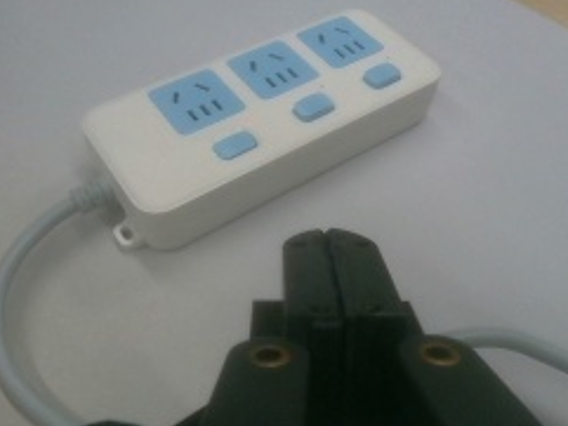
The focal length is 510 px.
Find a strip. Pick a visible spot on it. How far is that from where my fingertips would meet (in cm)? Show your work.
Where the fingertips would meet: at (320, 267), depth ≈ 11.2 cm
Strip: at (265, 142), depth ≈ 22.1 cm
Forward = object depth - fingertip depth = 22.1 - 11.2 = 10.9 cm
Right of the fingertips ≈ -1.5 cm
Down from the fingertips ≈ -4.7 cm
Total distance = sqrt(forward^2 + right^2 + down^2) = sqrt(10.9^2 + (-1.5)^2 + (-4.7)^2) = 12.0 cm
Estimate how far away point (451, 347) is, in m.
0.074
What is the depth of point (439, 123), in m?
0.276
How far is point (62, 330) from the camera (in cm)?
20.0
